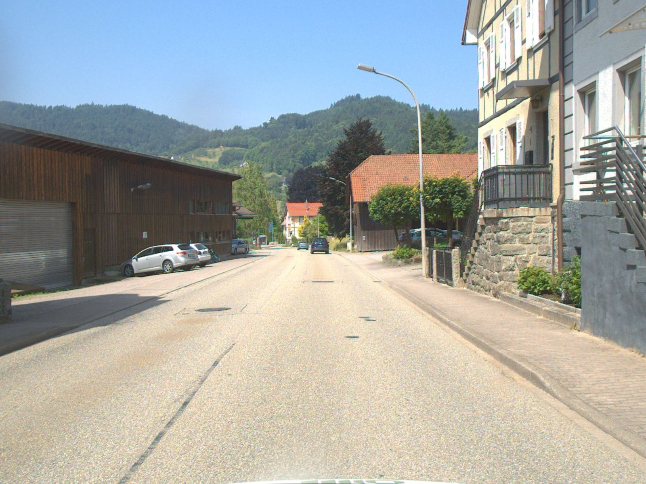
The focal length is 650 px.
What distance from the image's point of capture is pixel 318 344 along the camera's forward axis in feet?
31.6

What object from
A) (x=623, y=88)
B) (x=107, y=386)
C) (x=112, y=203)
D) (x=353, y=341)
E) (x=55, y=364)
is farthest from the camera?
(x=112, y=203)

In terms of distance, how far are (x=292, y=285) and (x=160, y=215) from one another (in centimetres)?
2610

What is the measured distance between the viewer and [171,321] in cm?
1261

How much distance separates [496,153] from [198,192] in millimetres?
36403

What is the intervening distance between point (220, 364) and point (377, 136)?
70697 millimetres

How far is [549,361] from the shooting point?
7.67m

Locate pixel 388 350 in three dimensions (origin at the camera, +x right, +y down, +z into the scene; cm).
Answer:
(92, 146, 918)

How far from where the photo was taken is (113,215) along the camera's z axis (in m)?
38.6

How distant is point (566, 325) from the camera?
10391 millimetres

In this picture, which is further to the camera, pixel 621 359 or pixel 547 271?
pixel 547 271

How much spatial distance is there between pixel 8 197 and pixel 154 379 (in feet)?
83.1

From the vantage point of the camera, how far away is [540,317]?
11.5m

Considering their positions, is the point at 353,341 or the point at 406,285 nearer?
the point at 353,341

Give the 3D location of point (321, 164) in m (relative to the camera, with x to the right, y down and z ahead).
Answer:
(-0.15, -8.66, 76.20)

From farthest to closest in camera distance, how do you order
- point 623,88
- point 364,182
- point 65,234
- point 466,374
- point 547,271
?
1. point 364,182
2. point 65,234
3. point 547,271
4. point 623,88
5. point 466,374

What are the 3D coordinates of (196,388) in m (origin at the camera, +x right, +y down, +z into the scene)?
(-1.31, 1.45, 6.77)

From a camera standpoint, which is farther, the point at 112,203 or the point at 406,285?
the point at 112,203

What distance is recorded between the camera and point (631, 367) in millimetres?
7229

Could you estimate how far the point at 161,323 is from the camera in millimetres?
12511

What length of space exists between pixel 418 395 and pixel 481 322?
199 inches

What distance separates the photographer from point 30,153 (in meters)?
30.9

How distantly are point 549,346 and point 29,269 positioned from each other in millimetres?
28436
